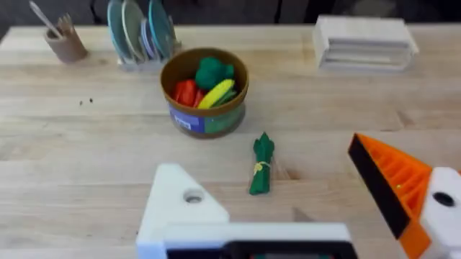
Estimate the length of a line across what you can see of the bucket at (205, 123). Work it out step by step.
Physical size ≈ 15.3 cm
Edges: (204, 48), (204, 137)
Size in the image = 137 − 48 = 89 px
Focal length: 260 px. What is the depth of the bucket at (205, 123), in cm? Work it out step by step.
Distance = focal length × physical size / size in the image = 260 × 15.3 / 89 = 44.7 cm
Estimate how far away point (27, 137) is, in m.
0.460
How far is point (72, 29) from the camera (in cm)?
53.7
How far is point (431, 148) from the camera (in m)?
0.455
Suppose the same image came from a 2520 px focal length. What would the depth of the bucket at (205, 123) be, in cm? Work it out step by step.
Distance = focal length × physical size / size in the image = 2520 × 15.3 / 89 = 433.2 cm
